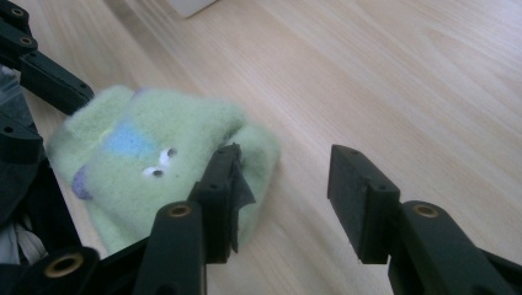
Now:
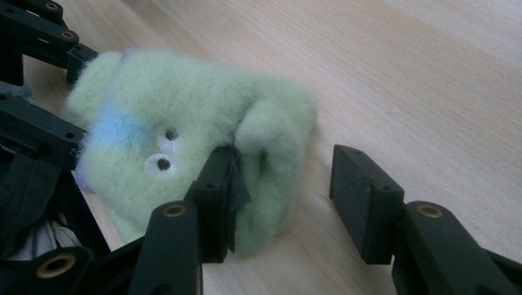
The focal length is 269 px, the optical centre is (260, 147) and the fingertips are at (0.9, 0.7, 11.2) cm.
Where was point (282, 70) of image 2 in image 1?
[259, 115]
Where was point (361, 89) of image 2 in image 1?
[319, 139]
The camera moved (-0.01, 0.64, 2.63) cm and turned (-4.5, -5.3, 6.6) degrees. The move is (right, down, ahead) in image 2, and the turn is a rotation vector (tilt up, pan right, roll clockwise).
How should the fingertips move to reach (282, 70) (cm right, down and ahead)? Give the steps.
Match in image 1: (259, 115)
Lens distortion: small
Without the rotation = (259, 115) rotated by (4.5, 5.3, -6.6) degrees = (279, 92)
Disparity in y = 92 - 70 = 22 px
Pixels from centre = 92 - 147 = -55 px
Depth = (focal length · move down - pixels from centre · move ahead) / disparity = (269 · 0.64 - (-55) · 2.63) / 22 = (172.16 - (-144.65)) / 22 = 316.81 / 22 = 14.4 cm
Right of the camera = (x - centre x) · depth / focal length = (282 - 260) · 14.4 / 269 = 1.2 cm
Down from the camera = (y - centre y) · depth / focal length = (70 - 147) · 14.4 / 269 = -4.1 cm
Offset = (right, down, depth) - fingertips = (1.2, -4.1, 14.4) - (0.9, 0.7, 11.2) = (0.3, -4.8, 3.2) cm
Between the fingers? no
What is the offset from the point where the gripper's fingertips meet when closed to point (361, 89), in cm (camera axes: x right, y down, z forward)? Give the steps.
Match in image 1: (319, 139)
Lens distortion: small
Without the rotation = (319, 139) rotated by (4.5, 5.3, -6.6) degrees = (344, 109)
Disparity in y = 109 - 89 = 20 px
Pixels from centre = 109 - 147 = -38 px
Depth = (focal length · move down - pixels from centre · move ahead) / disparity = (269 · 0.64 - (-38) · 2.63) / 20 = (172.16 - (-99.94)) / 20 = 272.1 / 20 = 13.6 cm
Right of the camera = (x - centre x) · depth / focal length = (361 - 260) · 13.6 / 269 = 5.1 cm
Down from the camera = (y - centre y) · depth / focal length = (89 - 147) · 13.6 / 269 = -2.9 cm
Offset = (right, down, depth) - fingertips = (5.1, -2.9, 13.6) - (0.9, 0.7, 11.2) = (4.2, -3.6, 2.4) cm
Between the fingers? no
